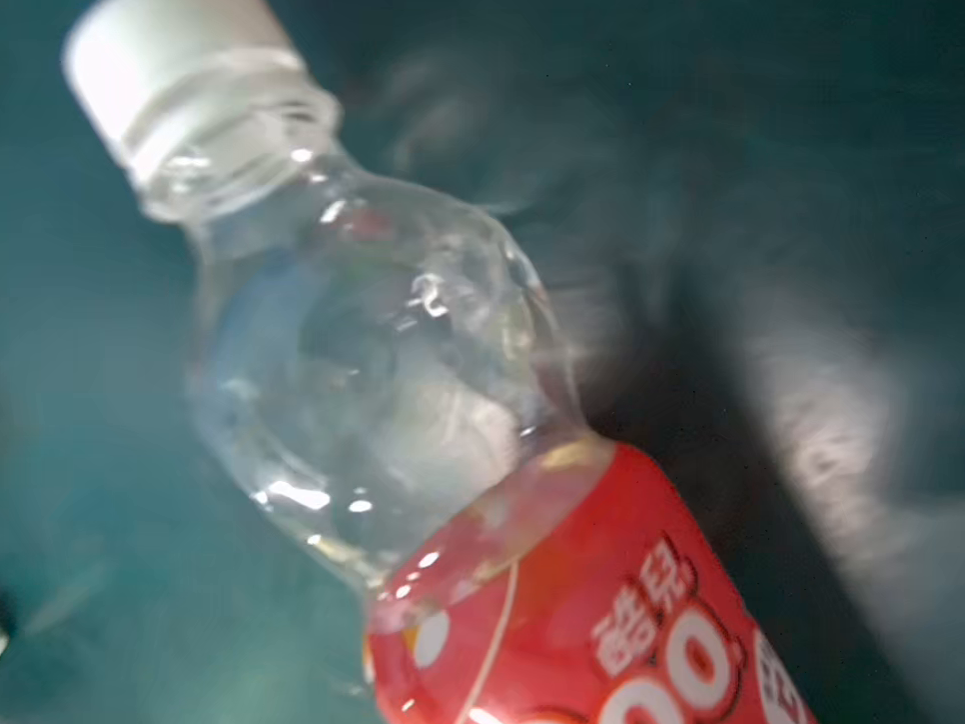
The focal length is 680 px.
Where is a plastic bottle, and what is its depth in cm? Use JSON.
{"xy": [582, 687], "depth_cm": 9.9}
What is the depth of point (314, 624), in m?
0.204
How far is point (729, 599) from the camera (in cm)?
11.5
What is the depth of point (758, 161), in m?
0.106
